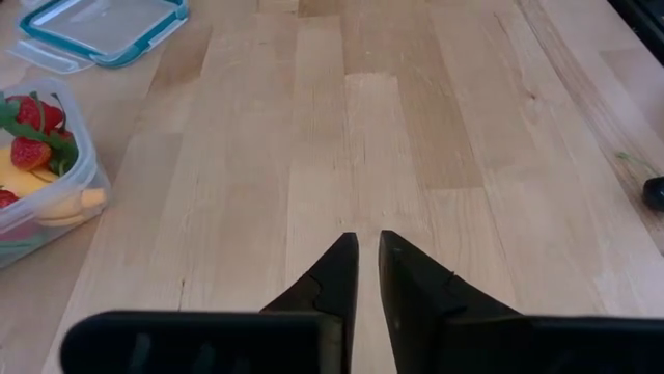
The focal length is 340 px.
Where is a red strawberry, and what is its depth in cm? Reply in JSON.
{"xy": [31, 151], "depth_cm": 22.8}
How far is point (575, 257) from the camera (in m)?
0.21
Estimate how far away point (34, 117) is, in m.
0.24
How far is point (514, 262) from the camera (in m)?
0.21
